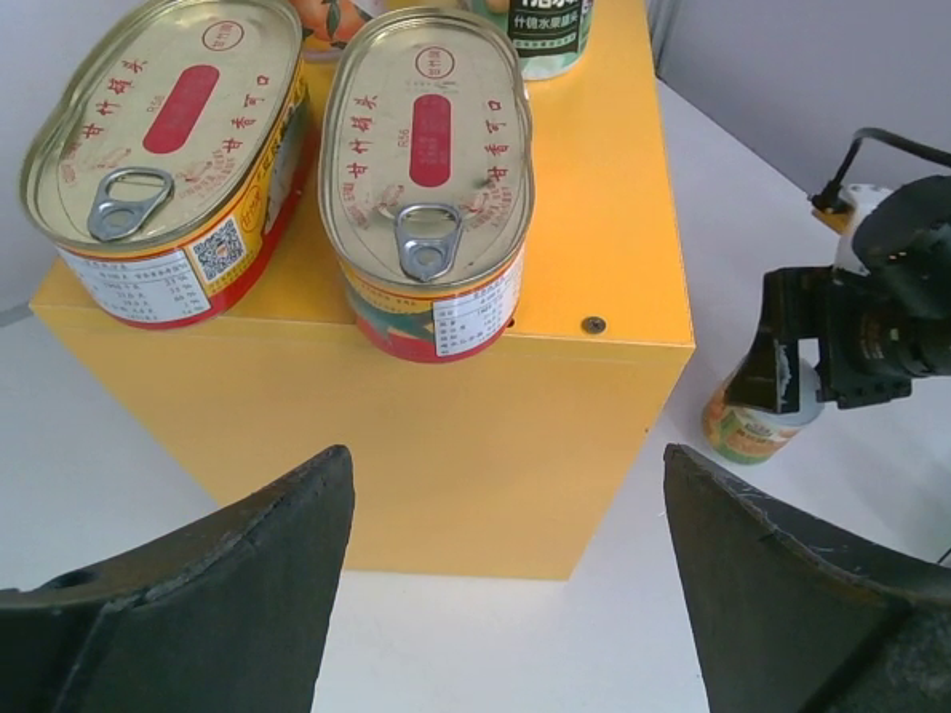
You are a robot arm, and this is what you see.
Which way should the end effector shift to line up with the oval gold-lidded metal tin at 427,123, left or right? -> Going by the photo, left.
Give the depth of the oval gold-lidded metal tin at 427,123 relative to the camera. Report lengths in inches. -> 8.7 inches, roughly.
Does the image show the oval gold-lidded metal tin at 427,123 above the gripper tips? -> Yes.
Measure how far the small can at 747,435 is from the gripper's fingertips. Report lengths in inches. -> I estimate 16.4 inches.
